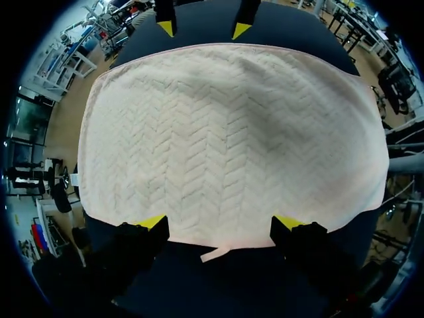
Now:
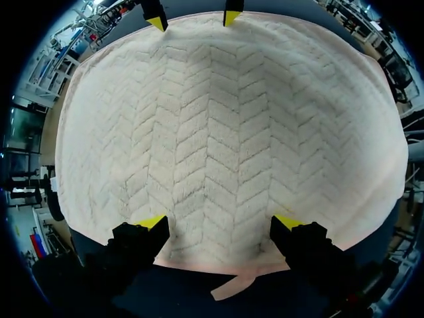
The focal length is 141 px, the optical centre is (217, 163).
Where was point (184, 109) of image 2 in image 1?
[191, 136]
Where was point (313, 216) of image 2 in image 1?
[275, 214]
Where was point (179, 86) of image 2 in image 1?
[188, 118]
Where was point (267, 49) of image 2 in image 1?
[254, 87]
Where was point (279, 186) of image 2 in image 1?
[249, 190]
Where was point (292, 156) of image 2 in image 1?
[260, 171]
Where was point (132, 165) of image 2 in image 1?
[154, 171]
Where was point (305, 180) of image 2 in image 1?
[269, 188]
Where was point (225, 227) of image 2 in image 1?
[214, 214]
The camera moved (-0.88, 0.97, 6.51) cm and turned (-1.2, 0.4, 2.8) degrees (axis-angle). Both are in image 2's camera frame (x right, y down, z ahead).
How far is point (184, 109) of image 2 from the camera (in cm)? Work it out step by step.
Same point in image 1: (191, 136)
Lens distortion: too large to triangulate
Depth by eye ≈ 11.1 cm
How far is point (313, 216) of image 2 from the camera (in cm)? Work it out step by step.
Same point in image 1: (275, 214)
Lens distortion: too large to triangulate
Depth by eye ≈ 9.8 cm
